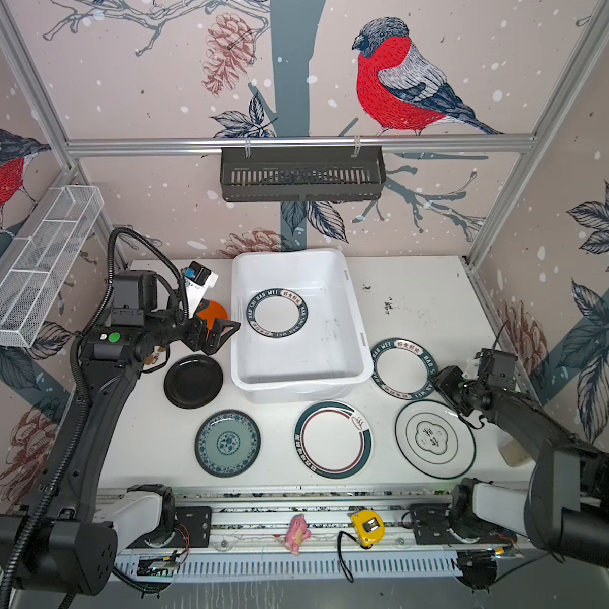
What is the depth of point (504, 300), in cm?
110.3
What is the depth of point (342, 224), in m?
1.188
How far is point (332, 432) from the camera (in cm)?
87.3
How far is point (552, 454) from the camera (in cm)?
44.2
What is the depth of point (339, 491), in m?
0.807
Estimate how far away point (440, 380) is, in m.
0.815
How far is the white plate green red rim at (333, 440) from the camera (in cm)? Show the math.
Edges: (305, 468), (361, 411)
True size ≈ 18.6 cm
Apparent size = √((361 − 305)² + (468 − 411)²) = 80 px
Focal length ≈ 370 px
Depth = focal length × true size / apparent size = 370 × 18.6 / 80 = 86.0 cm
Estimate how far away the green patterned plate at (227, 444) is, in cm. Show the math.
Edges: (203, 420), (251, 467)
True size ≈ 15.6 cm
Apparent size = √((251 − 203)² + (467 − 420)²) = 67 px
Depth = focal length × true size / apparent size = 370 × 15.6 / 67 = 86.1 cm
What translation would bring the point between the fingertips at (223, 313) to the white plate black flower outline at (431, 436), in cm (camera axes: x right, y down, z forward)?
46.8, 29.3, 12.4
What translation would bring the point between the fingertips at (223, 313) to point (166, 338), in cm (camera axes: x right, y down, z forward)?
-7.7, 3.4, -12.4
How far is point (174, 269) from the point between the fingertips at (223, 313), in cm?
15.7
